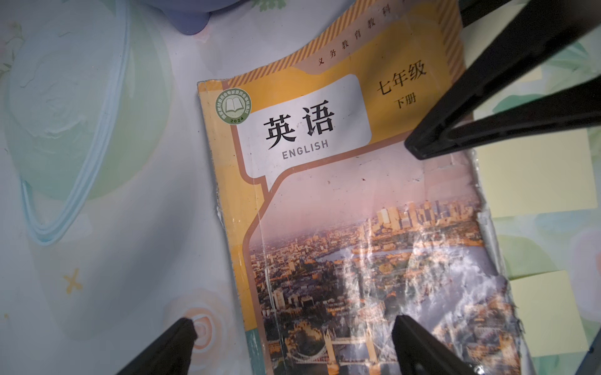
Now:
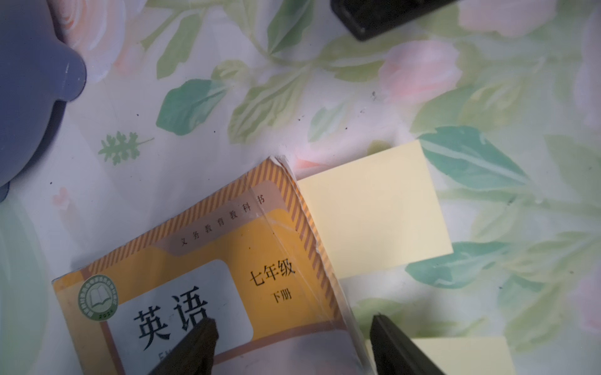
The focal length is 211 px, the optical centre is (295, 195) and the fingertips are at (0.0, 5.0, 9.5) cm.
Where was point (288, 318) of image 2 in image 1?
[407, 121]
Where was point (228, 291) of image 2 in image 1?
[355, 103]
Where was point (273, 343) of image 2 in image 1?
[388, 145]
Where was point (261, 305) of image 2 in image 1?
[383, 113]
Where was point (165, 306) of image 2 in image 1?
[295, 115]
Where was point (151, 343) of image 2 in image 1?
[277, 143]
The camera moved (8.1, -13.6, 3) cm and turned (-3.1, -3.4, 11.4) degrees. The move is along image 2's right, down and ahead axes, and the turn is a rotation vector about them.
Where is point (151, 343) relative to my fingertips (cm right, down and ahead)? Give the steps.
Same point in image 1: (277, 143)
Lens distortion: small
With the camera's turn undone = (277, 143) rotated by (3.1, 3.4, -11.4) degrees = (278, 134)
Shift in y = 134 - 343 = -209 px
Pixels from centre = 134 - 195 = -61 px
Depth = (focal length × move down - pixels from centre × move ahead) / shift = (211 × (-13.6) - (-61) × 3) / (-209) = (-2869.6 - (-183)) / (-209) = -2686.6 / (-209) = 12.9 cm
Right of the camera ≈ -8.9 cm
Down from the camera ≈ 8.5 cm
Offset = (right, down, depth) - fingertips = (-8.9, 8.5, 12.9) - (0.0, 5.0, 9.5) = (-8.9, 3.5, 3.4) cm
Is that point where the fingertips would close? no
